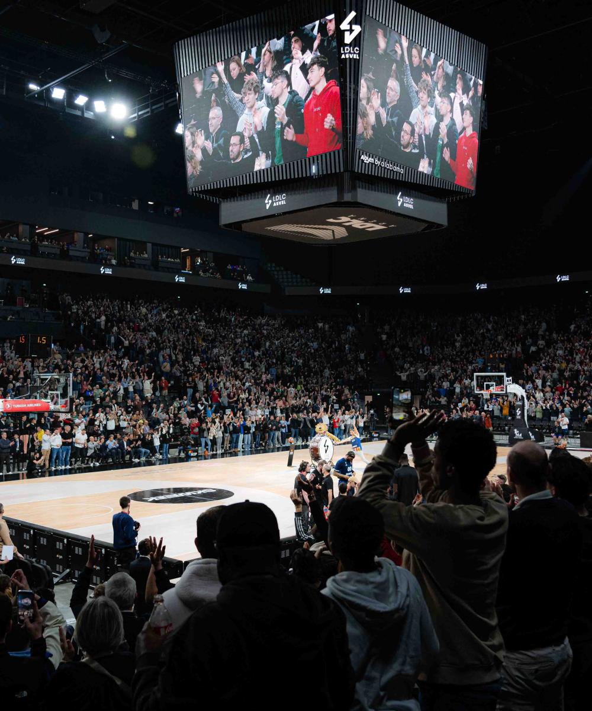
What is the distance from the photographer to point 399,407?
4.57 meters

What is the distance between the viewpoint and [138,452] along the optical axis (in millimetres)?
23906

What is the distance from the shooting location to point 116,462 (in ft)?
75.4

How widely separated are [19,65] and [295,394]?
64.5 ft

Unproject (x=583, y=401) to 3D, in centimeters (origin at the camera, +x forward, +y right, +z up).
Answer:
(3108, 1376, -220)

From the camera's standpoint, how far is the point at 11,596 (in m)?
4.64

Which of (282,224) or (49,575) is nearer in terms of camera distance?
(49,575)

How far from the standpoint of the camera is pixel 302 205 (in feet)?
50.6

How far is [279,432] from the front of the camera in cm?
3012

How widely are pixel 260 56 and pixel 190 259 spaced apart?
28.3 meters

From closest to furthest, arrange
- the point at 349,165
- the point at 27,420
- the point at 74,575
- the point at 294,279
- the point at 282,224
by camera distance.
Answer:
the point at 74,575 → the point at 349,165 → the point at 282,224 → the point at 27,420 → the point at 294,279

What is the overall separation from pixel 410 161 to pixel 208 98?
5212 millimetres

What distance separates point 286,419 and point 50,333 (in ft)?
39.8

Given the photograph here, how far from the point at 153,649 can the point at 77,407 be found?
74.7 feet

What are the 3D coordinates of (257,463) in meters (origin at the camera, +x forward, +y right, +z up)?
(24.30, -1.43, -4.04)

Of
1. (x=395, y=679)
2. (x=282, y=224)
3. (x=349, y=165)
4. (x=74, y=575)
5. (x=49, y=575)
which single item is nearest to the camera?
(x=395, y=679)

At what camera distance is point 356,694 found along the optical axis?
2.36 m

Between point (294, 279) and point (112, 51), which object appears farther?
point (294, 279)

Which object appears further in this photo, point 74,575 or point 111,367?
point 111,367

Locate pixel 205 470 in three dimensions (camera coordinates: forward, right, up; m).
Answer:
(22.23, -3.09, -3.94)

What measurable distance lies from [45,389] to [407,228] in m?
14.0

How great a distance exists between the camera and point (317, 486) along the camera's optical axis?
11.4 m

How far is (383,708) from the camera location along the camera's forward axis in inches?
92.9
